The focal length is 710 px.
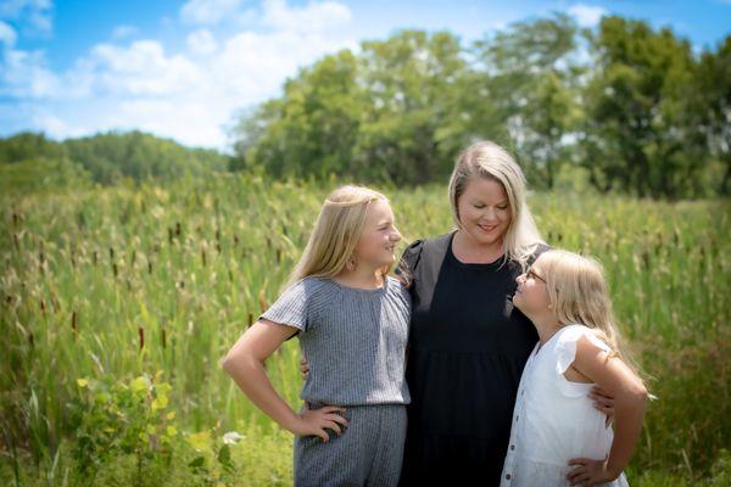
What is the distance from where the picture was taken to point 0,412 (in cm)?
465

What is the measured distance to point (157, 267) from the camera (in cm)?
582

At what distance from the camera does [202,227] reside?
713 centimetres

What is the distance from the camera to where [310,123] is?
41.7m

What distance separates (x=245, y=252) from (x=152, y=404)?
2.56 meters

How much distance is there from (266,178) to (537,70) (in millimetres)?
30222

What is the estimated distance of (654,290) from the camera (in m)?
6.04

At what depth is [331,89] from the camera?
4103 centimetres

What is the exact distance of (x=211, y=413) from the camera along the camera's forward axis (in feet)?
15.2

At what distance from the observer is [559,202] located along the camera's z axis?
13.7 metres

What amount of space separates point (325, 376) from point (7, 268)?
4.63 meters

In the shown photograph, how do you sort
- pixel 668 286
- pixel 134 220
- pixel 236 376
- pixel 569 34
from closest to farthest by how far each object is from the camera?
1. pixel 236 376
2. pixel 668 286
3. pixel 134 220
4. pixel 569 34

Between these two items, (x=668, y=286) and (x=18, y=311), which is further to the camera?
(x=668, y=286)

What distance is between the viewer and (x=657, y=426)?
4.49 metres

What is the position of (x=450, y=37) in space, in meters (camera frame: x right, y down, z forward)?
(5.07, -12.37, 42.47)

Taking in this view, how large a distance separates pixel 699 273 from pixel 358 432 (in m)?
4.53

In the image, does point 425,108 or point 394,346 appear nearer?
point 394,346

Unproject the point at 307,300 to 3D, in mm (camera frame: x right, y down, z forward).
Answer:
(-215, 210, 2635)

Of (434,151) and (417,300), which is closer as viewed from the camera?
(417,300)

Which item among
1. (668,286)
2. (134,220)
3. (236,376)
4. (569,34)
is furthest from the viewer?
(569,34)

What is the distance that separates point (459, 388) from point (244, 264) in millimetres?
3263

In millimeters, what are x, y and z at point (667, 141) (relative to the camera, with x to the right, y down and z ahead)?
(14417, -4864, 33906)

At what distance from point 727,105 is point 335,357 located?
1309 inches
